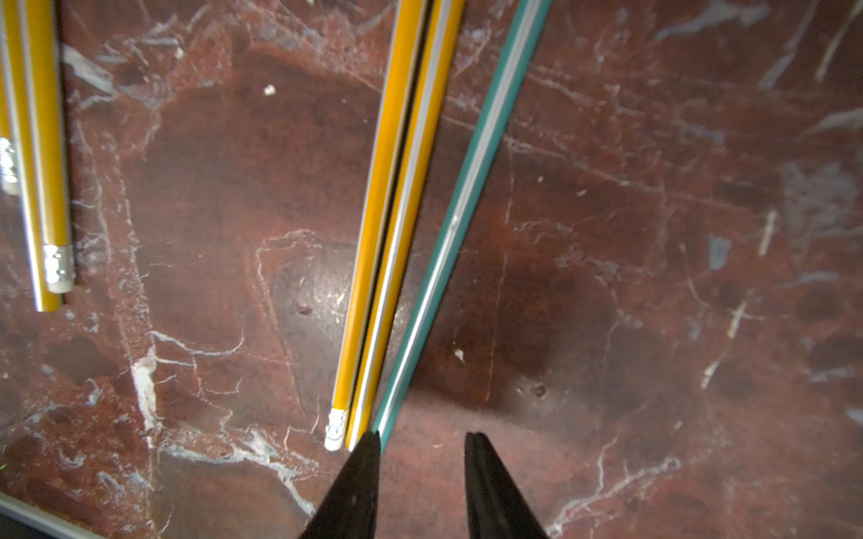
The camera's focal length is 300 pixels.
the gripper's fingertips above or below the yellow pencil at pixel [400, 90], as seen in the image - below
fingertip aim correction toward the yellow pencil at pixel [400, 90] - 0.6 cm to the left; 9.2 cm up
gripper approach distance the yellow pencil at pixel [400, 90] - 3.0 cm
